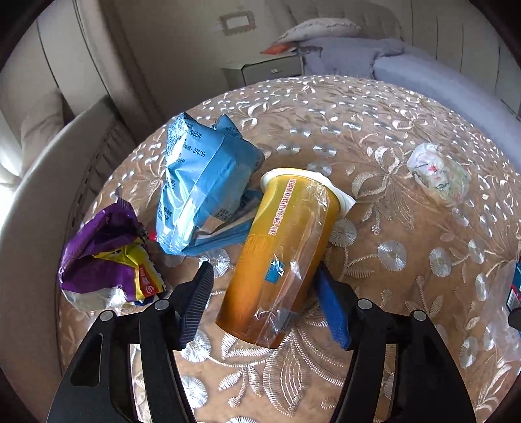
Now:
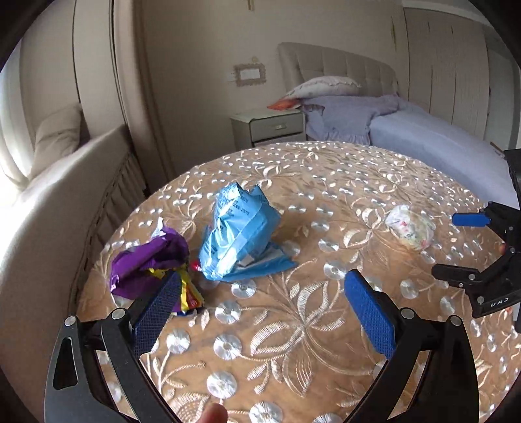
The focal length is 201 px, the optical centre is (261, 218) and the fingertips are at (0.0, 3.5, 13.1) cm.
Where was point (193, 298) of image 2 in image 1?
[150, 282]
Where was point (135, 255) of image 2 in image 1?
[79, 238]
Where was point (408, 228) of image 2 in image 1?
[440, 175]
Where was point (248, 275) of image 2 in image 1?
[219, 244]
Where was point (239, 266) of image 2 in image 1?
[202, 234]
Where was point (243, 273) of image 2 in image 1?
[209, 243]
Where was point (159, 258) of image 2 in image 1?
[101, 237]
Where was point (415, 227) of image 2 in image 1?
[448, 175]
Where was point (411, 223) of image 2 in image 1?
[443, 168]
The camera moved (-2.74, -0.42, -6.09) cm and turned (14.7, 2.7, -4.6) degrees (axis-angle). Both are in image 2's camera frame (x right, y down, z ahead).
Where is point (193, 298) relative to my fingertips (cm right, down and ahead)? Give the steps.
Same point in image 1: (150, 282)
Lens distortion: too large to triangulate
Depth by eye ≈ 16.5 cm
Right of the camera ≈ -6.1 cm
Down from the camera ≈ 7.2 cm
Offset = (right, down, depth) - fingertips = (-6.1, 7.2, 16.5) - (0.0, 3.5, 13.1) = (-6.1, 3.7, 3.4) cm
Is that point where the fingertips would close? no
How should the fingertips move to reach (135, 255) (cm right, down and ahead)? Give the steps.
Same point in image 1: (79, 238)
Lens distortion: too large to triangulate
Depth by eye ≈ 14.5 cm
Right of the camera ≈ -10.7 cm
Down from the camera ≈ 3.2 cm
Offset = (right, down, depth) - fingertips = (-10.7, 3.2, 14.5) - (0.0, 3.5, 13.1) = (-10.7, -0.3, 1.4) cm
Is that point where the fingertips would close? no
